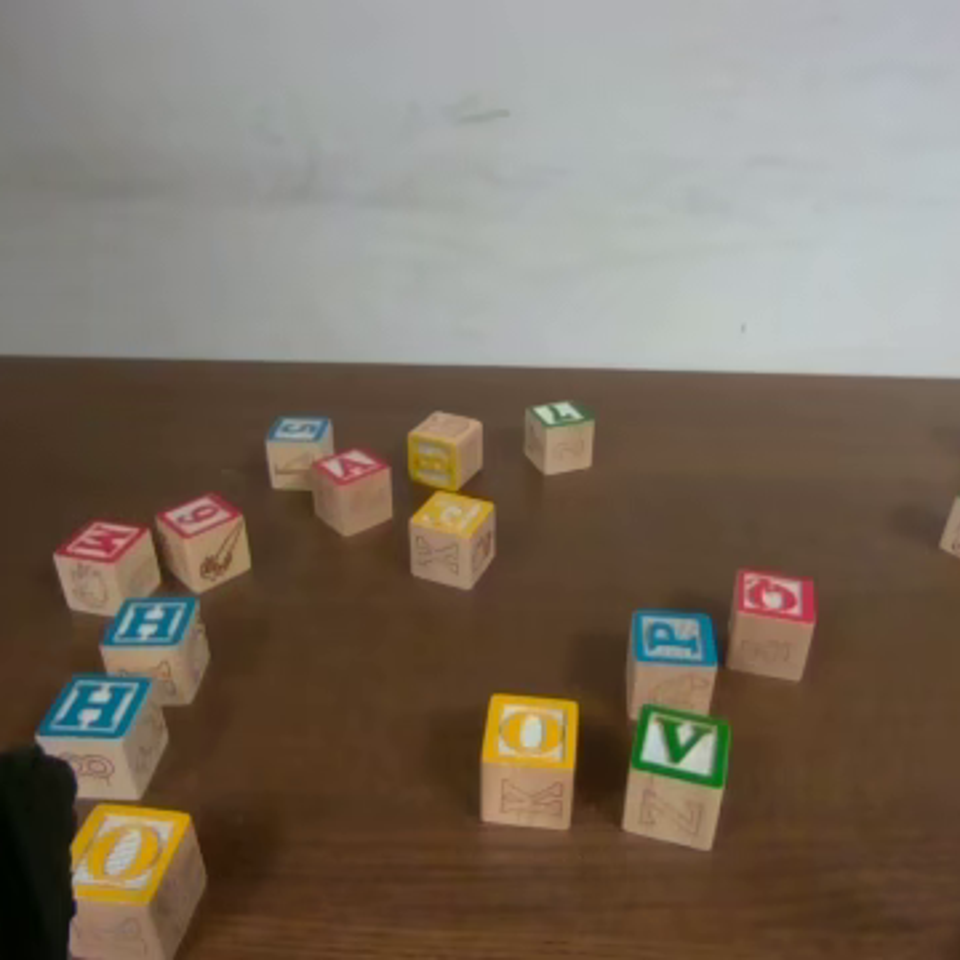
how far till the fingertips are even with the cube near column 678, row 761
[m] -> about 0.138 metres
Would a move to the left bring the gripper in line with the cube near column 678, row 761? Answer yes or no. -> no
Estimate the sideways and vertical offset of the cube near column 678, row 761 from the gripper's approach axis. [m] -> right: 0.058 metres; down: 0.129 metres
